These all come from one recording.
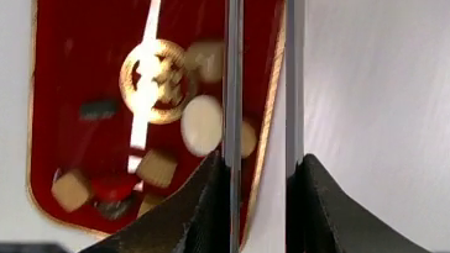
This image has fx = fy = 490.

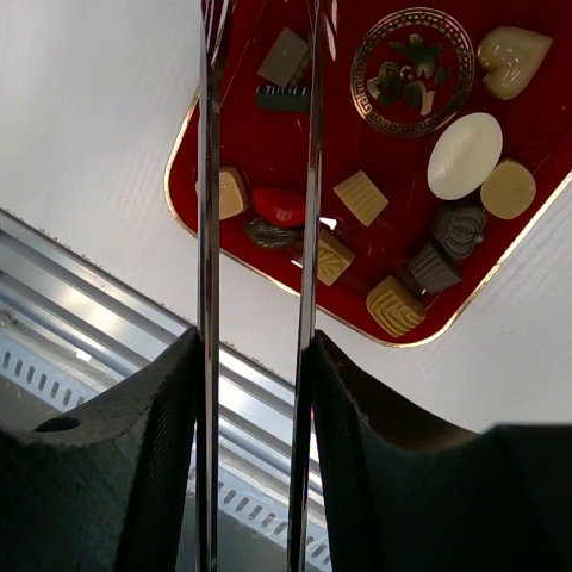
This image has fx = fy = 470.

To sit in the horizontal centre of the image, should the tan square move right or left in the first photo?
Right
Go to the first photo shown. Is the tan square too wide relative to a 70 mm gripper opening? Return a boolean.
False
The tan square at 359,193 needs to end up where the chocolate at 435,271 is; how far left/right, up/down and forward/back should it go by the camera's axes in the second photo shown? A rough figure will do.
38 mm right; 37 mm down; 3 mm forward
